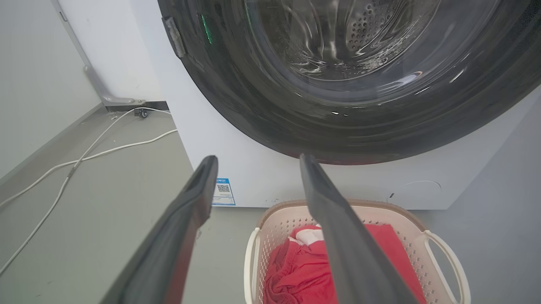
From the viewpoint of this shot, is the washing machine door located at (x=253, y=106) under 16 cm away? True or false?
False.
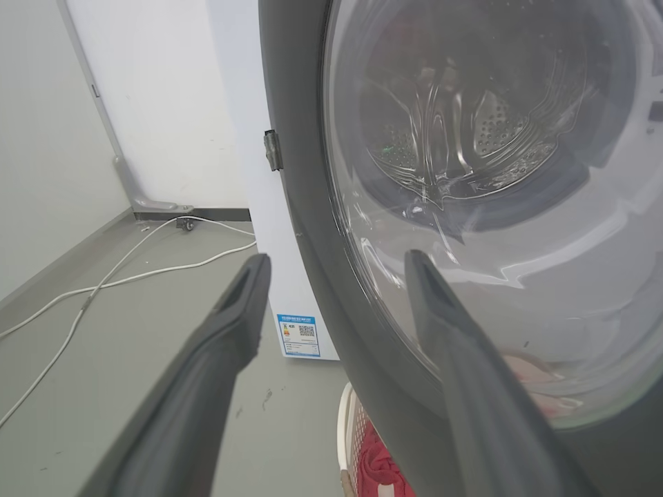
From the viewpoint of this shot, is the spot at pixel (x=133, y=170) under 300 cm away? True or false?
True.
